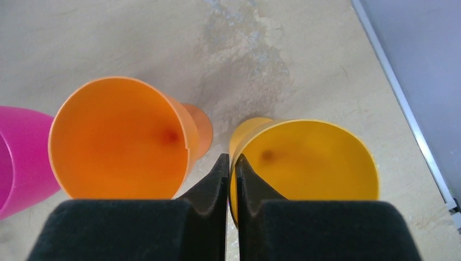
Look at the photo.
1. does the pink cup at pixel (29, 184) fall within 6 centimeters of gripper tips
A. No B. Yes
A. No
